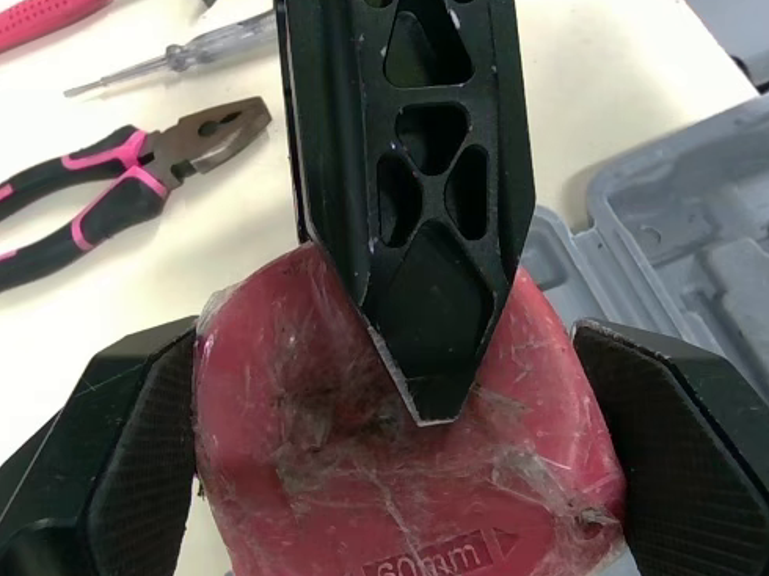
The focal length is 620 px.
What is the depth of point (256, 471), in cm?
8.5
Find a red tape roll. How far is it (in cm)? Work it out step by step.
Location: (305, 448)
Opposite edges: (204, 490), (584, 372)
Apparent span = sqrt((584 - 204)^2 + (490 - 372)^2) = 398 px
Real span: about 5.4 cm
Distance from the camera = focal length * real span / apparent span = 620 * 5.4 / 398 = 8.4 cm
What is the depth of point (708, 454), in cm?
6.4
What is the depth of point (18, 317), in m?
0.273
